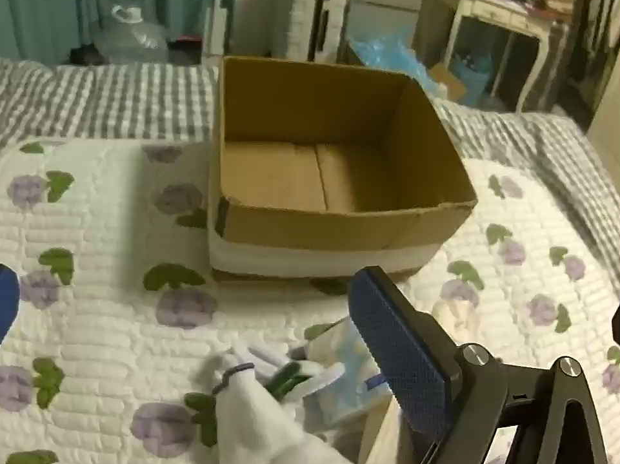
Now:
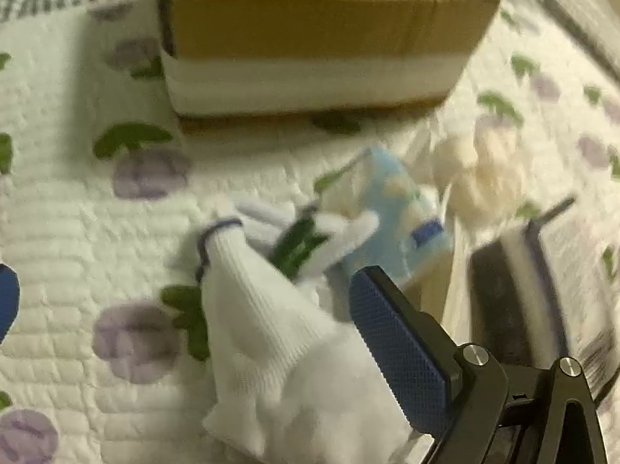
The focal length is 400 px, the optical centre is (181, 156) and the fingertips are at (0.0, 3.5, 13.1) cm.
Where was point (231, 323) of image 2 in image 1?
[238, 427]
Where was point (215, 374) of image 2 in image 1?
[219, 456]
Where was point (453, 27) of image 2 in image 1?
[432, 227]
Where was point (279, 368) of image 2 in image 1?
[265, 456]
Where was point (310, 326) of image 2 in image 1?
[288, 433]
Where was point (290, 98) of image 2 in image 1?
[298, 270]
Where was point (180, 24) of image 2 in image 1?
[230, 222]
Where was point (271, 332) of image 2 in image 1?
[263, 434]
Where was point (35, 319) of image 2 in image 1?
[87, 404]
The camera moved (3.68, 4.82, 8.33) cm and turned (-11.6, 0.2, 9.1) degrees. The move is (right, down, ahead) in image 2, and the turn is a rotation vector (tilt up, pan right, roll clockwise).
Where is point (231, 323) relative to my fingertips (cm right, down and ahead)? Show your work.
Match in image 1: (238, 427)
Lens distortion: too large to triangulate
Depth by eye ≈ 16.1 cm
Right of the camera ≈ 2.2 cm
Down from the camera ≈ 7.2 cm
Offset = (right, down, depth) - fingertips = (2.2, 7.2, 16.1) - (0.0, 3.5, 13.1) = (2.2, 3.7, 3.0) cm
Between the fingers? no
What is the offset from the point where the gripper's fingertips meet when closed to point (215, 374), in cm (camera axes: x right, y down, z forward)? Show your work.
Match in image 1: (219, 456)
Lens distortion: too large to triangulate
Depth by eye ≈ 15.8 cm
Right of the camera ≈ 1.5 cm
Down from the camera ≈ 9.7 cm
Offset = (right, down, depth) - fingertips = (1.5, 9.7, 15.8) - (0.0, 3.5, 13.1) = (1.5, 6.2, 2.7) cm
Between the fingers? no
